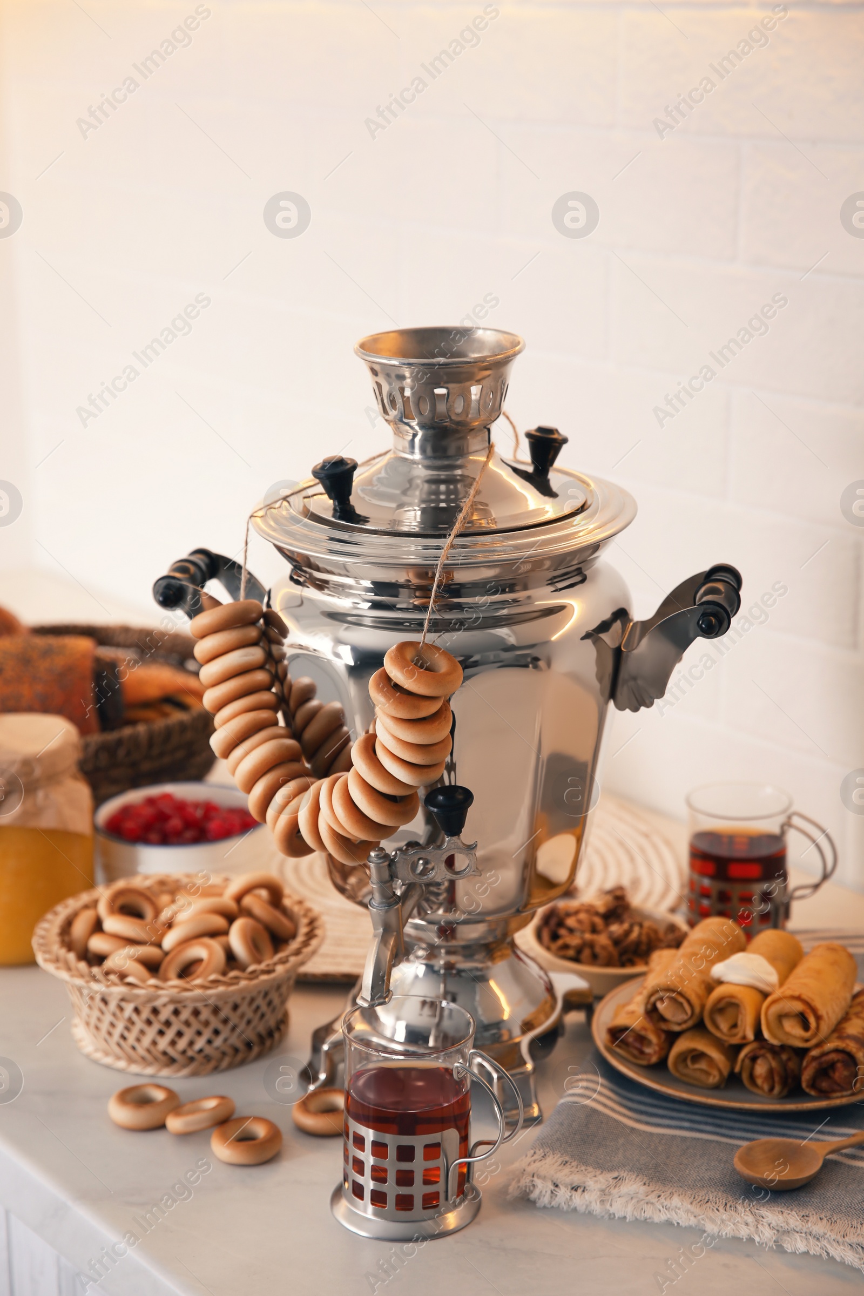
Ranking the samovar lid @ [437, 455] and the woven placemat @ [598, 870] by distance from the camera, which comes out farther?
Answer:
In this photo, of the samovar lid @ [437, 455] and the woven placemat @ [598, 870], the more distant one is the woven placemat.
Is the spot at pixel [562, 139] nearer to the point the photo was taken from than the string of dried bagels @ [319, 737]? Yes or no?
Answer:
No
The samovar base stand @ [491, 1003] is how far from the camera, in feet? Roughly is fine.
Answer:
The distance from the camera to the samovar base stand @ [491, 1003] is 4ft.
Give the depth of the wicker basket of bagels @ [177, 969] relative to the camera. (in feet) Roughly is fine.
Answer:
In this image, the depth of the wicker basket of bagels @ [177, 969] is roughly 4ft.
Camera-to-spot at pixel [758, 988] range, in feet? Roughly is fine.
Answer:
Relative to the camera, the spot at pixel [758, 988] sits at a depth of 4ft.
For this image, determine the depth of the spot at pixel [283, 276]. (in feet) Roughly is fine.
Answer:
The spot at pixel [283, 276] is at a depth of 6ft.
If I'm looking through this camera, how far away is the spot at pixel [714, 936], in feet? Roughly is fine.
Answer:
From the viewpoint of this photo, the spot at pixel [714, 936] is 4ft away.
